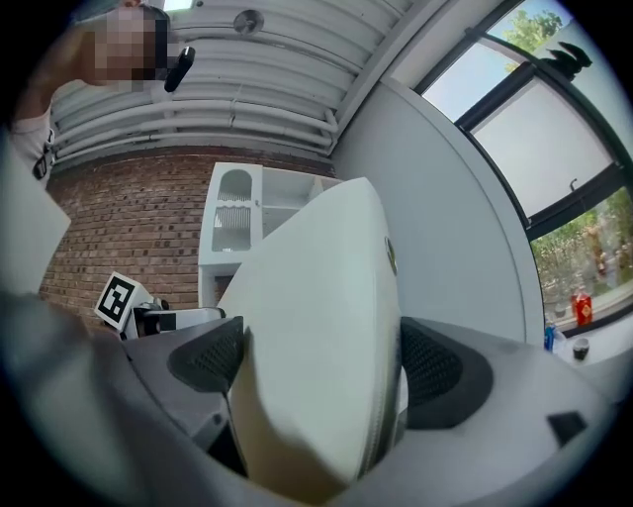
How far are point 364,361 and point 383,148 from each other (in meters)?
1.440

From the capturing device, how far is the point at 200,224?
0.901 m

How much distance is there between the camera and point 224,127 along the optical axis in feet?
3.307

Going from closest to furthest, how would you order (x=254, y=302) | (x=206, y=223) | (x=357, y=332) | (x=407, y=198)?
(x=357, y=332)
(x=254, y=302)
(x=206, y=223)
(x=407, y=198)

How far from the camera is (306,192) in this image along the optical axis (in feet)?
3.968

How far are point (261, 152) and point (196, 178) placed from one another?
72.4 cm

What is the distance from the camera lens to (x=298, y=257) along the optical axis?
0.100 m

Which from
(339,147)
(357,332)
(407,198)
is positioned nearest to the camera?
(357,332)

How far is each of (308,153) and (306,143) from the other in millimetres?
187

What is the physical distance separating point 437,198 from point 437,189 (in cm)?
5.5

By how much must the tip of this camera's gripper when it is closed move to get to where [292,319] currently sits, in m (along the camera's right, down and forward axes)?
(-0.007, -0.015, -0.029)

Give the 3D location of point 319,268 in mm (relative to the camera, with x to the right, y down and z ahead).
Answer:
(1, 10, 83)

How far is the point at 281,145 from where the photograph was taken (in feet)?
4.578

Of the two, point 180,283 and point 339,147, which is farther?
point 339,147

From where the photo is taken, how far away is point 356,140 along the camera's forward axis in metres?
1.325

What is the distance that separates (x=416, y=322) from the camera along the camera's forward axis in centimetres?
6.5

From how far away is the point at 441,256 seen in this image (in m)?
0.717

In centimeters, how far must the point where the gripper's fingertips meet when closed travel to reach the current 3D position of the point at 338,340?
5.5

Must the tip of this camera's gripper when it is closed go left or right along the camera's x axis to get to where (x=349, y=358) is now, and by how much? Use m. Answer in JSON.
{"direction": "right", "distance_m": 0.020}

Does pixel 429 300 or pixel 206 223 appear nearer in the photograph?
pixel 206 223

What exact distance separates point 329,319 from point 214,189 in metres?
0.940

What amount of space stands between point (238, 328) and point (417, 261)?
1.043 meters

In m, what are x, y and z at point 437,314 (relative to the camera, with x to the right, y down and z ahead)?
(0.717, 0.382, 0.711)

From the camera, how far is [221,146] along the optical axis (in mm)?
1199

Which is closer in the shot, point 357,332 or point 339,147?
point 357,332

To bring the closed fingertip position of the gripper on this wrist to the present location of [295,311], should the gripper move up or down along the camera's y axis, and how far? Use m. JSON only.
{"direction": "up", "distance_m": 0.019}

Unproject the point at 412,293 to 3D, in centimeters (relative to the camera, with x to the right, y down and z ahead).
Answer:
(63.6, 28.8, 87.8)
